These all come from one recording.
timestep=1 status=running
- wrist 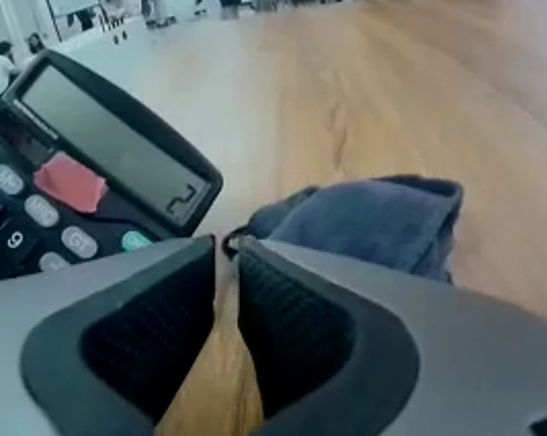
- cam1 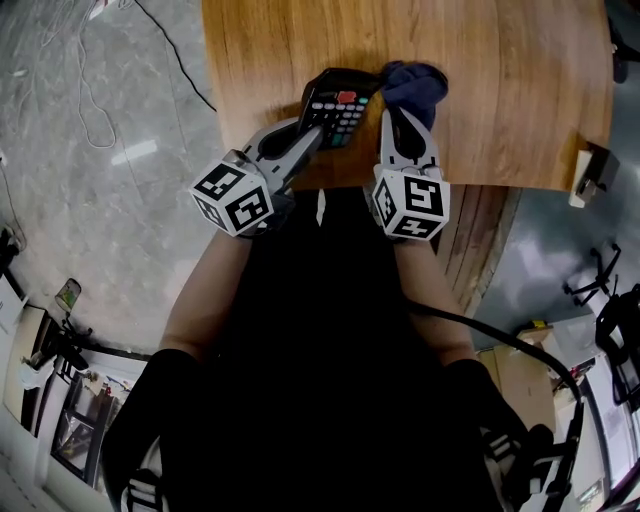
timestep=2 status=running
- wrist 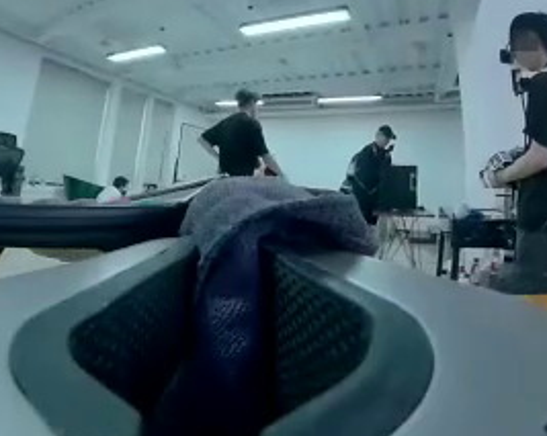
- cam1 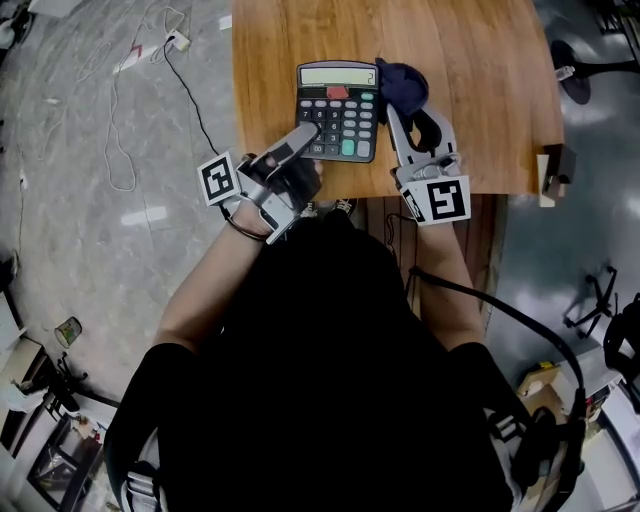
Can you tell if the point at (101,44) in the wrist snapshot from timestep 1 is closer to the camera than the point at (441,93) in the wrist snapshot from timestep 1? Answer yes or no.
no
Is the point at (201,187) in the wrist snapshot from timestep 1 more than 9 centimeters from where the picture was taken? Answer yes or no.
yes
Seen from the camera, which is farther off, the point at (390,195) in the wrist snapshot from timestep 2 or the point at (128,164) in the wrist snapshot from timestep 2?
point at (128,164) in the wrist snapshot from timestep 2
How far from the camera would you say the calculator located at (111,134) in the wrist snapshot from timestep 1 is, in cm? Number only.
13
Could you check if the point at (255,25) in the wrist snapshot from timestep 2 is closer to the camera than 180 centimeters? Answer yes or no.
no
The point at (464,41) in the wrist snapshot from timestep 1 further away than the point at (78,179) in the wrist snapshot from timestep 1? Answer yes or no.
yes
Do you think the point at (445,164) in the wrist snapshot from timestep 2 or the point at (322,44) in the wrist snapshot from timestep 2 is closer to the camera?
point at (322,44) in the wrist snapshot from timestep 2
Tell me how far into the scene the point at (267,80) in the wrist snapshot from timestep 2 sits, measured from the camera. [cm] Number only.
510
